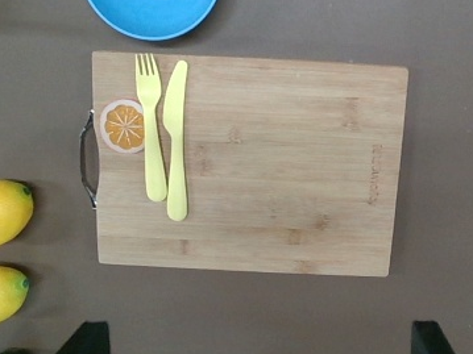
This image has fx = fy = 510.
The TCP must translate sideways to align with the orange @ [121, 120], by 17.2 cm left.
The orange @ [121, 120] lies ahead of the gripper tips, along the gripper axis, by 37.9 cm.
